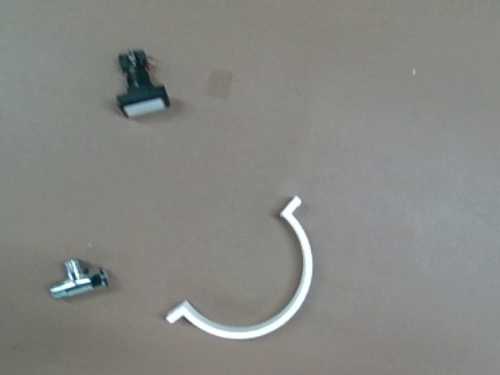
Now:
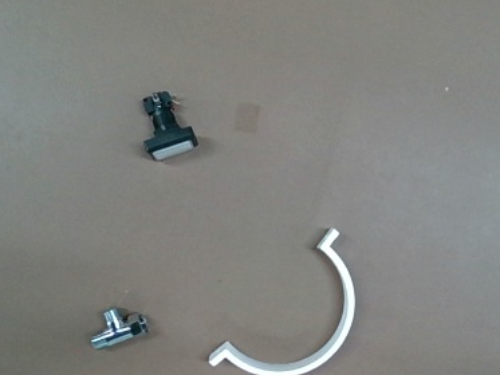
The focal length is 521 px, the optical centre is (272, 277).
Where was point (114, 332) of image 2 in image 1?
[74, 283]
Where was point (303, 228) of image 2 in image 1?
[268, 195]
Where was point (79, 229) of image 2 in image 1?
[47, 179]
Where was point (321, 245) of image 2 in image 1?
[283, 213]
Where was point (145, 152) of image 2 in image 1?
[117, 107]
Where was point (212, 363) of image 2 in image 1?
[170, 320]
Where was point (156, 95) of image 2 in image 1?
[131, 53]
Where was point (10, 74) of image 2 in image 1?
out of view
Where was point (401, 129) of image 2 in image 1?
[368, 106]
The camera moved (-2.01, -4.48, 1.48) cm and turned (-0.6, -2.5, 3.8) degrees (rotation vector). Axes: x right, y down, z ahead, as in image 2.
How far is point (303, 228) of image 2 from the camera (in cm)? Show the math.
Same point in image 1: (268, 195)
Lens distortion: small
Without the rotation = (268, 195) rotated by (0.6, 2.5, -3.8) degrees = (285, 189)
Parallax in y = 189 − 228 = -39 px
Pixels from centre = 189 − 277 = -88 px
Depth = (focal length × move down − pixels from centre × move ahead) / parallax = (521 × (-4.48) − (-88) × 1.48) / (-39) = (-2334.08 − (-130.24)) / (-39) = -2203.84 / (-39) = 56.5 cm
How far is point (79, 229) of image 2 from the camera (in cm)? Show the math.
Same point in image 1: (47, 179)
Lens distortion: small
Without the rotation = (47, 179) rotated by (0.6, 2.5, -3.8) degrees = (67, 189)
Parallax in y = 189 − 229 = -40 px
Pixels from centre = 189 − 277 = -88 px
Depth = (focal length × move down − pixels from centre × move ahead) / parallax = (521 × (-4.48) − (-88) × 1.48) / (-40) = (-2334.08 − (-130.24)) / (-40) = -2203.84 / (-40) = 55.1 cm
